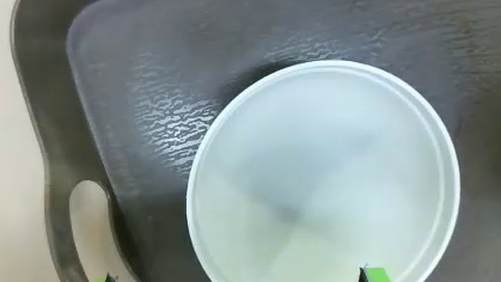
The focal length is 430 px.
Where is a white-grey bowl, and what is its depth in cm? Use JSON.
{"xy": [324, 190], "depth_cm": 21.3}
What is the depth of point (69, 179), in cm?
19.2
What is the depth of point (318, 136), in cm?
20.8
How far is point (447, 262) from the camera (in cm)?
24.1
